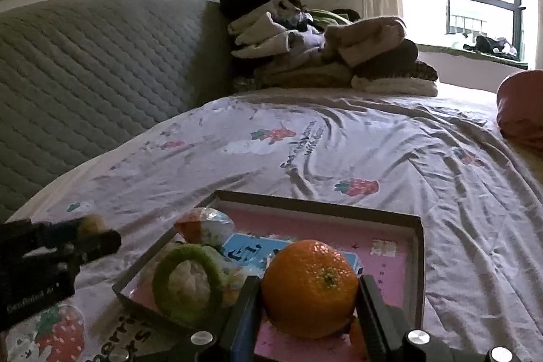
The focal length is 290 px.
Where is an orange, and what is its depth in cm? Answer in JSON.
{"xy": [307, 286], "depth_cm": 10.2}
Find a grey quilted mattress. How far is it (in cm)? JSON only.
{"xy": [87, 63], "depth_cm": 59.2}
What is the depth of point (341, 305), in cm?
10.2
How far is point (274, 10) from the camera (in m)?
1.149
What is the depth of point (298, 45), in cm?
117.6
